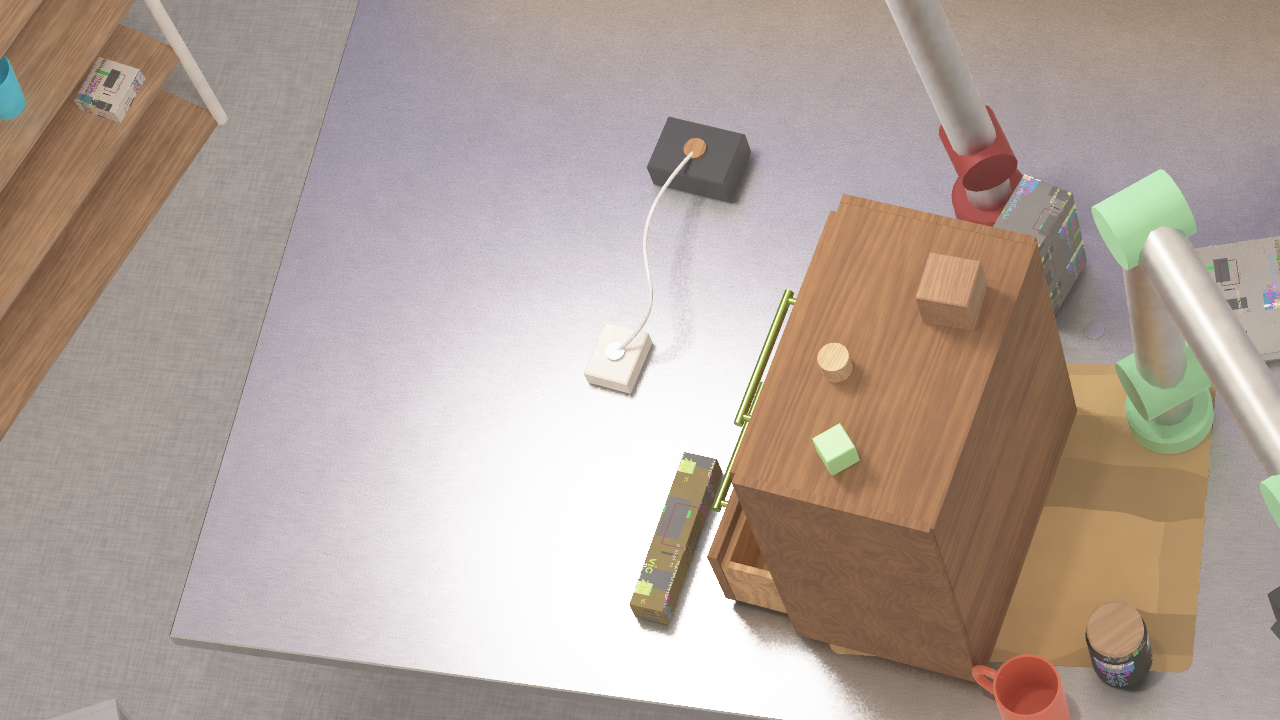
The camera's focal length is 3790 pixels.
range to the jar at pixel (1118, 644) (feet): 14
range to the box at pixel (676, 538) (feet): 14
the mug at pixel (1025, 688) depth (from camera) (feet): 14
